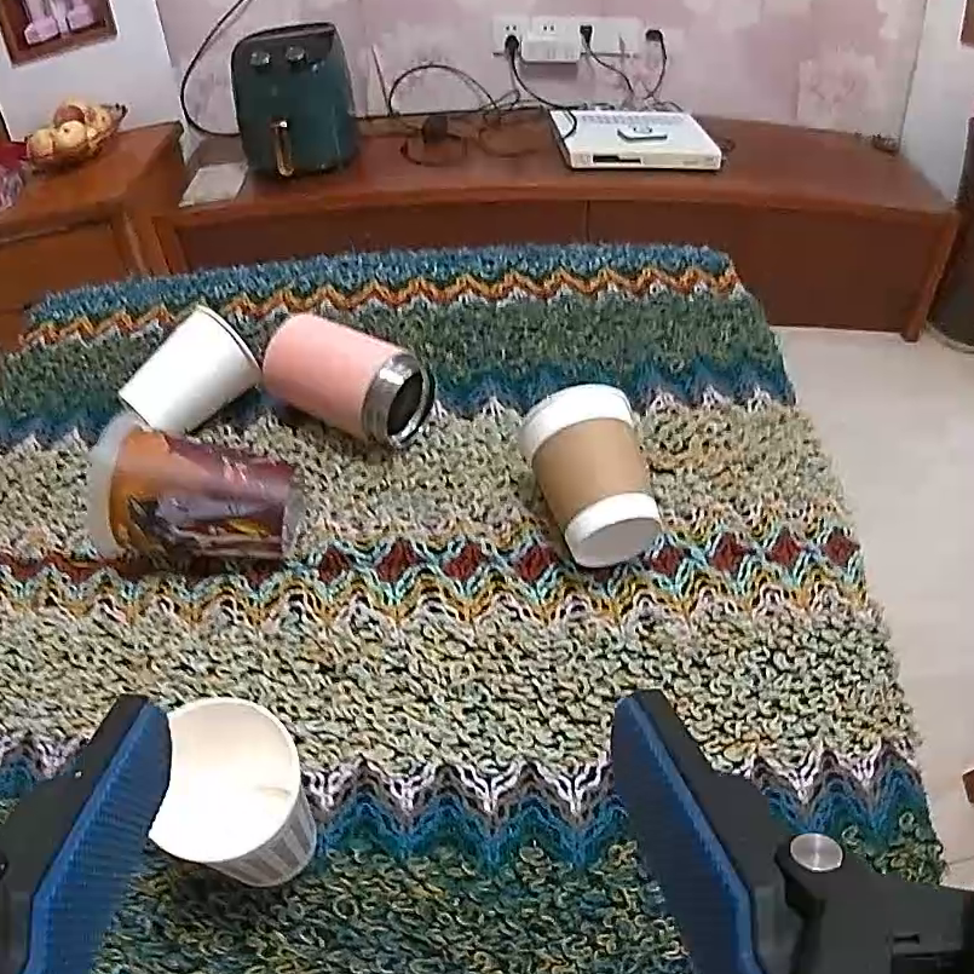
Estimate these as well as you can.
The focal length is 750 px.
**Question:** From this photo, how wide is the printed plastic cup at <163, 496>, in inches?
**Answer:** 2.9

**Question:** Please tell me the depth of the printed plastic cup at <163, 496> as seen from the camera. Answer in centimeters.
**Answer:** 40.4

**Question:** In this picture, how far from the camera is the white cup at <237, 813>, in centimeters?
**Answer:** 27.3

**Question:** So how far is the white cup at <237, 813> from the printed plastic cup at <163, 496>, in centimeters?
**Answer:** 19.4

